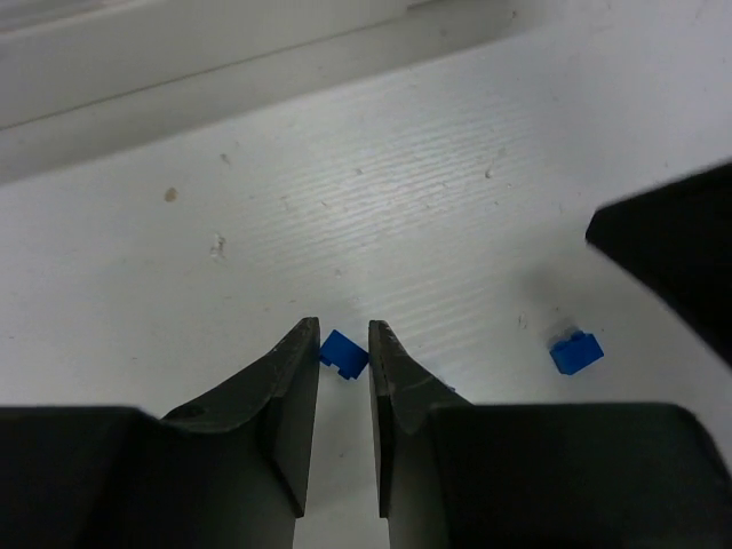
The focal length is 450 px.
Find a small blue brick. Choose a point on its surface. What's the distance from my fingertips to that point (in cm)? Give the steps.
Where the fingertips would meet: at (351, 329), depth ≈ 14.9 cm
Small blue brick: at (578, 351), depth ≈ 16.9 cm
Ahead = object depth − fingertip depth = 16.9 − 14.9 = 2.0 cm
Right of the fingertips ≈ 8.5 cm
Down from the fingertips ≈ 1.1 cm
Total distance = √(ahead² + right² + down²) = √(2.0² + 8.5² + 1.1²) = 8.8 cm
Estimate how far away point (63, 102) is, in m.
0.163
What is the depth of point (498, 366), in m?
0.172
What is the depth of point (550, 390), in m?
0.173
